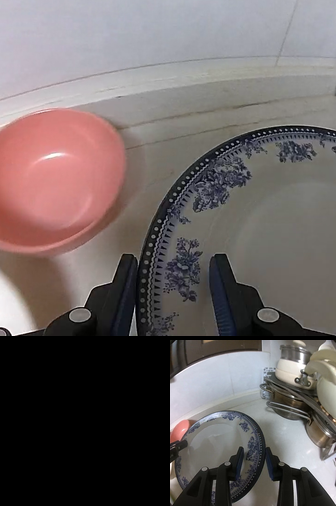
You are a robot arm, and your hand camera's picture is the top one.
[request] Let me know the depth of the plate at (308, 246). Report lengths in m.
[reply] approximately 0.154m
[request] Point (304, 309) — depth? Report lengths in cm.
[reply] approximately 13.1cm
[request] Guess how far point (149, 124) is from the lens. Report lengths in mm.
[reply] approximately 298mm
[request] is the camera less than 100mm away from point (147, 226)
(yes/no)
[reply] no
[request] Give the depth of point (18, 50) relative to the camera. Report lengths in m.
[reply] approximately 0.198m
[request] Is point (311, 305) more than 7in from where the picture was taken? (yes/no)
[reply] no
